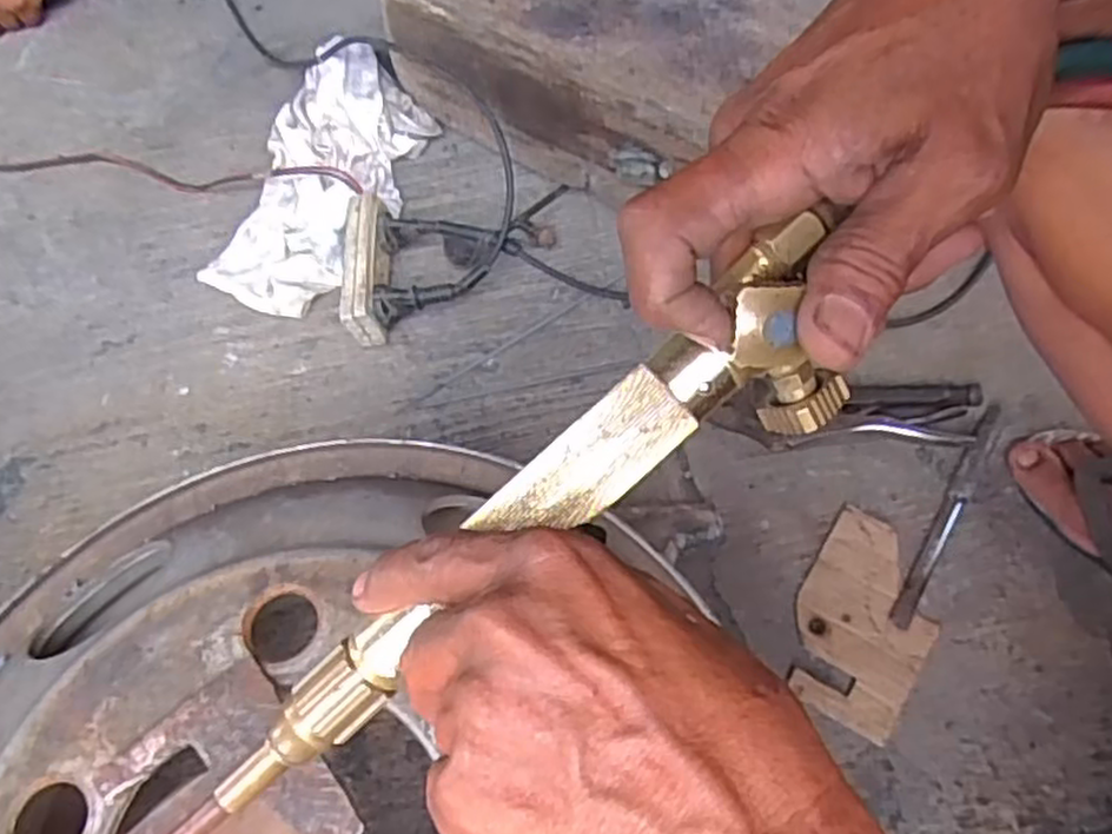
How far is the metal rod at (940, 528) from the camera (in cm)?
63.2
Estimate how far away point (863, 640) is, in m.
0.59
